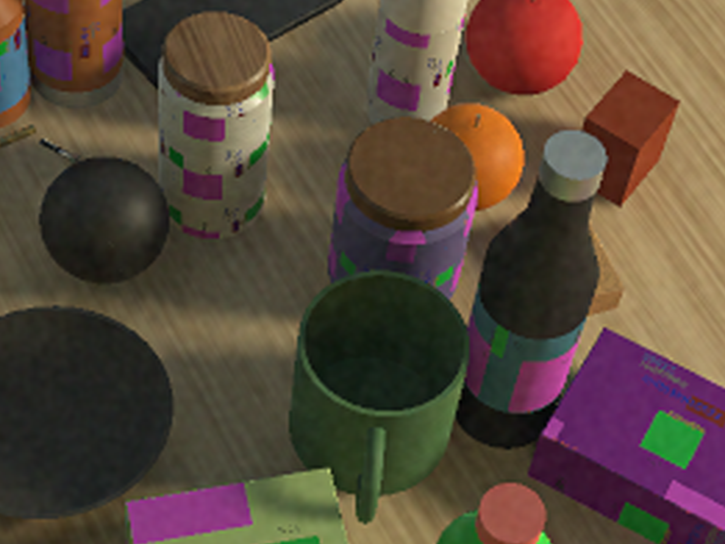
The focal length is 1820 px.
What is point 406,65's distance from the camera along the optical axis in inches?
42.94

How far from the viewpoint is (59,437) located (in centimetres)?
100.2

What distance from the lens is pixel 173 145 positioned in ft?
3.361

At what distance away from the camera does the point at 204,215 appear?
3.492 feet

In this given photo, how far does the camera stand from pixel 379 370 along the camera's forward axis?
1.044m

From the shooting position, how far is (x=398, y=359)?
41.12 inches

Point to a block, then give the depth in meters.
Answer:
[629, 134], 1.090 meters

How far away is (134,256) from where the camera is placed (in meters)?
1.025
